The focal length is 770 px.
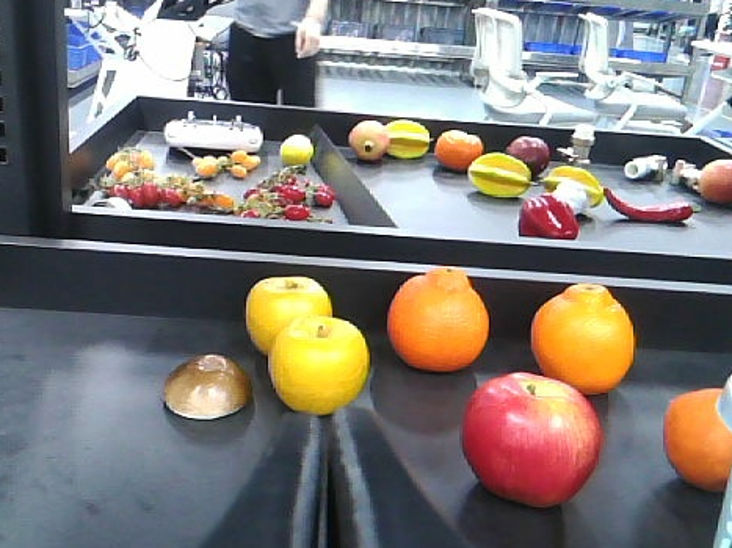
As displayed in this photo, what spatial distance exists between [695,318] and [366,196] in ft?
1.604

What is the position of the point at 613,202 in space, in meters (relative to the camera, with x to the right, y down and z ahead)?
(0.399, -0.115, 1.278)

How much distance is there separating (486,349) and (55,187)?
1.587ft

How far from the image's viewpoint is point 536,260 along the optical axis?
0.924 meters

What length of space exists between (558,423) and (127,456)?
308mm

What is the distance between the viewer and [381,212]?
1079mm

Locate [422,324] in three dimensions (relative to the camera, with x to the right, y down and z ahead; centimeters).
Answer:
(5.2, 4.8, 71.5)

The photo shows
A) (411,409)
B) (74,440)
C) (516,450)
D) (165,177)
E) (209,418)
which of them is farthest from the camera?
(165,177)

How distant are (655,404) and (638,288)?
13.5cm

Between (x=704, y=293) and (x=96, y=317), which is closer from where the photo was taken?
(x=96, y=317)

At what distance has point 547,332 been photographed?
730mm

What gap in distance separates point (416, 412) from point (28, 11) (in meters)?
0.527

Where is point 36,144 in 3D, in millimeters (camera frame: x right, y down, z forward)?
(-334, -131, 775)

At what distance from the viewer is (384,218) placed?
3.499 ft

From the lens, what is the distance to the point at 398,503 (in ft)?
0.291

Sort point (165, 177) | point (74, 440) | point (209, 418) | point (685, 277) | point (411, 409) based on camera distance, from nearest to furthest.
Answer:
point (74, 440), point (209, 418), point (411, 409), point (685, 277), point (165, 177)

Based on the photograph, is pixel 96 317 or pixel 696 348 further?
pixel 696 348

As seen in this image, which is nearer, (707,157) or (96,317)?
(96,317)

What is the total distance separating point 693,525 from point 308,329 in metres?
0.321

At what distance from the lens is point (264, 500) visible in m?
0.088

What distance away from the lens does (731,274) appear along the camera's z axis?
0.952 metres

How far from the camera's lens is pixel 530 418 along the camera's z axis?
54.0cm

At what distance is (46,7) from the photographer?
740mm
